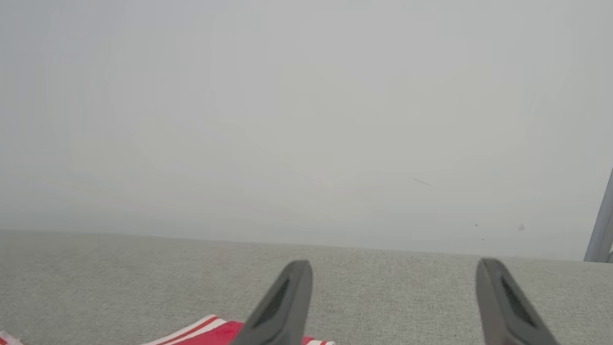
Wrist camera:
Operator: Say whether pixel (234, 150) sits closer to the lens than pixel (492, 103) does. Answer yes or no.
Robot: No.
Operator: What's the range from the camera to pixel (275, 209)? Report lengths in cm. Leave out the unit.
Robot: 60.4
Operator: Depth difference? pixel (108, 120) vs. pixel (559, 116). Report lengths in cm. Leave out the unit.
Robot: 13.3
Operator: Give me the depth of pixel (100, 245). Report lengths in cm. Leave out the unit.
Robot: 48.1
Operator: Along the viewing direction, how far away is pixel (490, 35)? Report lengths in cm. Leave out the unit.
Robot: 45.5
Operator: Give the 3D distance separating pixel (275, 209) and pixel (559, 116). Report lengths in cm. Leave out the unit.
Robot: 40.1
